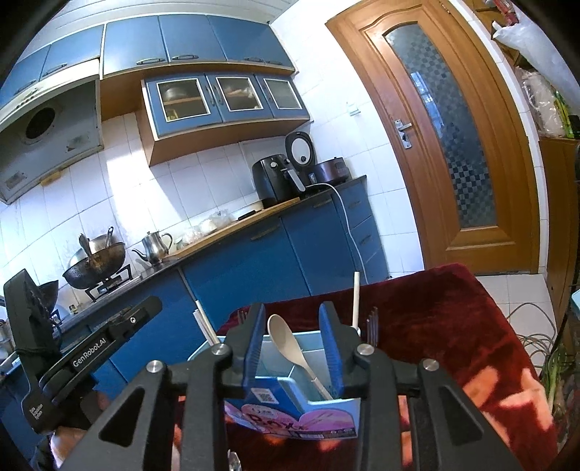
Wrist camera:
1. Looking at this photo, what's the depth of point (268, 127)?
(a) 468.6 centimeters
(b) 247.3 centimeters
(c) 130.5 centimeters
(c)
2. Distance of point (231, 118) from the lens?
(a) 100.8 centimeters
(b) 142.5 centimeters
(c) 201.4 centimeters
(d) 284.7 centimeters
(a)
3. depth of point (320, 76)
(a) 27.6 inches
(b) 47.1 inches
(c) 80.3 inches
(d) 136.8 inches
(b)
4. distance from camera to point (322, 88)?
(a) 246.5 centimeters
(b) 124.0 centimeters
(b)
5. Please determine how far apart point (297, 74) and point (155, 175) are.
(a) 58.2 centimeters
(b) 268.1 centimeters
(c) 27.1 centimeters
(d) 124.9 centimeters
(d)
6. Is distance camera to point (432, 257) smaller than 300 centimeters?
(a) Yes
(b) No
(a)
